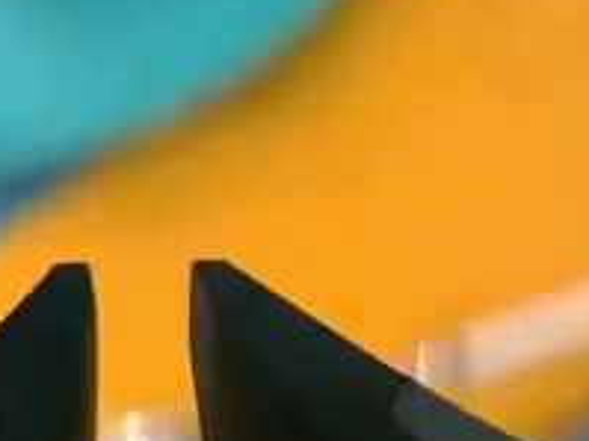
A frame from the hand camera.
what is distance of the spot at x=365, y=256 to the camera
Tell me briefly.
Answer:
Approximately 0.237 m.
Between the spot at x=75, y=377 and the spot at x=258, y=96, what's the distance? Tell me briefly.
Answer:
0.188 m or so.
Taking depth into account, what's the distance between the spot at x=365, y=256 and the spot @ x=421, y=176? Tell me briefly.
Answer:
Around 0.023 m.
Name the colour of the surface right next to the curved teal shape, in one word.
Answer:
Orange
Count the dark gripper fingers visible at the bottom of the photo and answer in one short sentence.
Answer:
There are two dark gripper fingers.
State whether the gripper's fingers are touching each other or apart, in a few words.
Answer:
Apart, with a gap between
